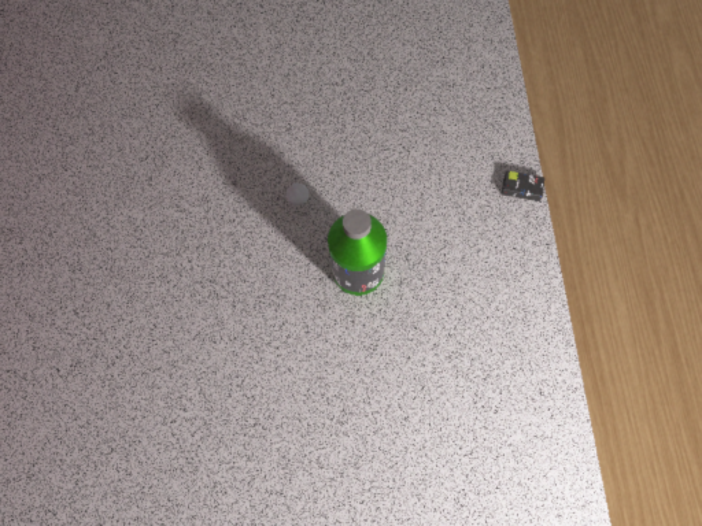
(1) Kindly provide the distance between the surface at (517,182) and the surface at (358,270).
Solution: 277 millimeters
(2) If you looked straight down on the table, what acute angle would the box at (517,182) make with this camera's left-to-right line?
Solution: 13°
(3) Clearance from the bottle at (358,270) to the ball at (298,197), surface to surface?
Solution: 86 millimeters
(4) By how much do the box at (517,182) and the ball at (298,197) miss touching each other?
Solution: 266 millimeters
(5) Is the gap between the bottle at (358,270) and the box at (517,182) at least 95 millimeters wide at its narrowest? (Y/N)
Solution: Y
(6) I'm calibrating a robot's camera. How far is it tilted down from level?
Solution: 69°
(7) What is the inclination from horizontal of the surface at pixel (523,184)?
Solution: 1°
